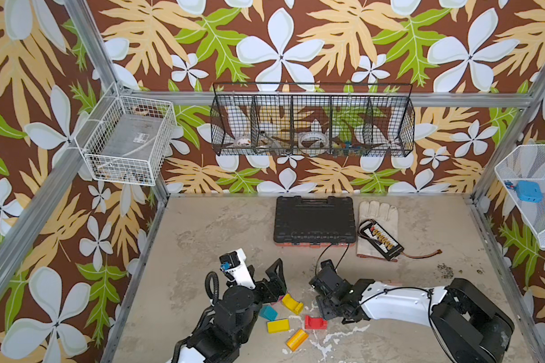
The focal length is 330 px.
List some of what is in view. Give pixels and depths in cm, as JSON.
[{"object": "orange cylinder wood block", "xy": [295, 341], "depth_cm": 87.6}, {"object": "white work glove", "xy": [386, 216], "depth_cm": 114.9}, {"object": "yellow rectangular wood block", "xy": [283, 325], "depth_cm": 90.6}, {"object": "black wire basket", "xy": [268, 119], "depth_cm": 99.4}, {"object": "red black power cable", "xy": [439, 251], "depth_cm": 106.8}, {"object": "blue plastic object", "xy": [527, 191], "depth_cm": 87.5}]
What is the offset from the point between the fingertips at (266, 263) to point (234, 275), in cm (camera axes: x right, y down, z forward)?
-5.3, 1.3, -11.0
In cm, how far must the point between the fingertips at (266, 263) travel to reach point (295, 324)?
22.6
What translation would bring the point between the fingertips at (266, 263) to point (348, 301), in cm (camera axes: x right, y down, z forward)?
18.4, 6.6, -11.6
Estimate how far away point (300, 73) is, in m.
0.903
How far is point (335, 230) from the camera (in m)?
1.076
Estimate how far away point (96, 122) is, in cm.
82.5
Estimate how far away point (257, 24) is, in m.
0.807
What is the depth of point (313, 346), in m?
0.877
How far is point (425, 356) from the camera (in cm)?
86.5
